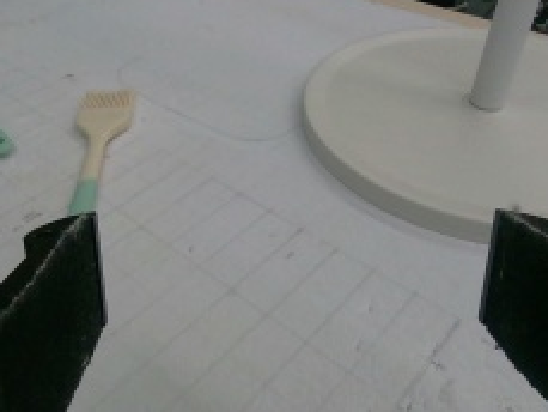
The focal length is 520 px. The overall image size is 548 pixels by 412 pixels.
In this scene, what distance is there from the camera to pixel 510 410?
17.9cm

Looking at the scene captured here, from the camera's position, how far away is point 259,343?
0.646ft

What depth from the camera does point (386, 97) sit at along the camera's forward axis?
31.4 cm

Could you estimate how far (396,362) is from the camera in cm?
19.2

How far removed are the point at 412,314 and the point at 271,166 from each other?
0.364 feet

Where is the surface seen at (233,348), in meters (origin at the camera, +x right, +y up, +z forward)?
(-0.016, -0.054, 0.195)

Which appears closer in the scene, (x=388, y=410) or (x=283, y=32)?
(x=388, y=410)

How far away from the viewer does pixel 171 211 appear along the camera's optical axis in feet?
0.828

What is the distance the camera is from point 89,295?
0.095 meters

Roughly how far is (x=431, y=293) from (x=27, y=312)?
0.586 feet

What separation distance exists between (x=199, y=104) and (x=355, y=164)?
117 mm

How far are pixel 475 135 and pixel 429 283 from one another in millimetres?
103

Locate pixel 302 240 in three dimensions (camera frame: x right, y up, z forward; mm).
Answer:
(13, -16, 239)

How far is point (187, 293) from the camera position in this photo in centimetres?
21.5

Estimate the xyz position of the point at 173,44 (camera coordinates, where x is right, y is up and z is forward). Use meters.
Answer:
(-0.077, 0.123, 0.394)

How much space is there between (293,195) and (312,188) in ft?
0.037

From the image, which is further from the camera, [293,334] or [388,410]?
[293,334]

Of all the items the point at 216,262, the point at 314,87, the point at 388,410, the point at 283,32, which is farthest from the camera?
the point at 283,32

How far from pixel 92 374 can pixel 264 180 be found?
13.0 centimetres

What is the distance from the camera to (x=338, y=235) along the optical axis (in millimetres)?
241

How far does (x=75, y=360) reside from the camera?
87mm

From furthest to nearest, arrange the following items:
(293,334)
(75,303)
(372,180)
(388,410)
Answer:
(372,180), (293,334), (388,410), (75,303)
